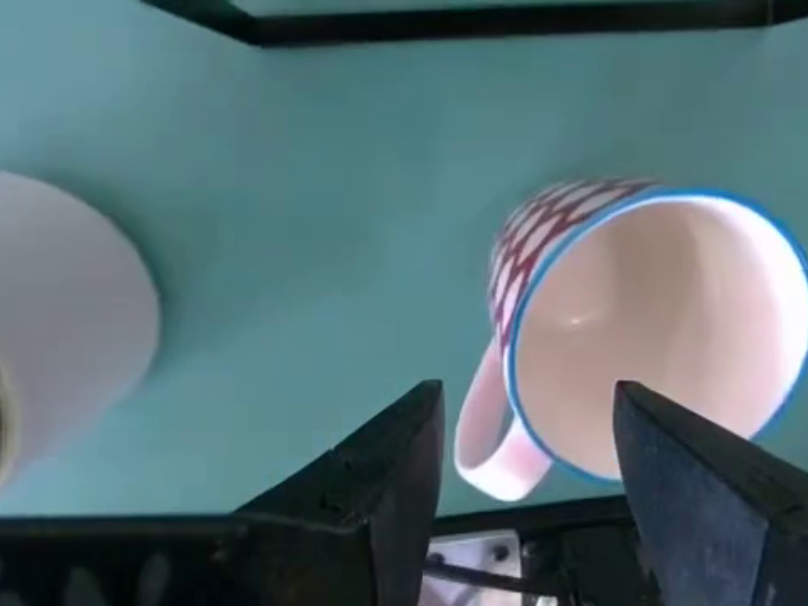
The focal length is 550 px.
**Question:** How far in front of the end effector tip, along its axis, is the plain white mug at x=31, y=339? Use a full sentence.
**Answer:** Measured along the approach axis, the fingertips are short of the plain white mug at x=31, y=339 by 4.1 centimetres.

**Question:** From the jaws, how far left or right is the plain white mug at x=31, y=339? Use a full sentence.
**Answer:** The lateral offset of the plain white mug at x=31, y=339 from the gripper fingertips is 13.6 centimetres to the left.

**Question:** lateral offset of the red-and-white lattice mug at x=653, y=329 from the gripper fingers? Use a full sentence.
**Answer:** In the left-right direction, the red-and-white lattice mug at x=653, y=329 is displaced from the claw by 5.4 centimetres to the right.

**Question:** how far do I still have to push forward to be even with the red-and-white lattice mug at x=653, y=329
Use a full sentence.
**Answer:** For the fingertips to be even with the red-and-white lattice mug at x=653, y=329, the arm must advance 9.1 centimetres.

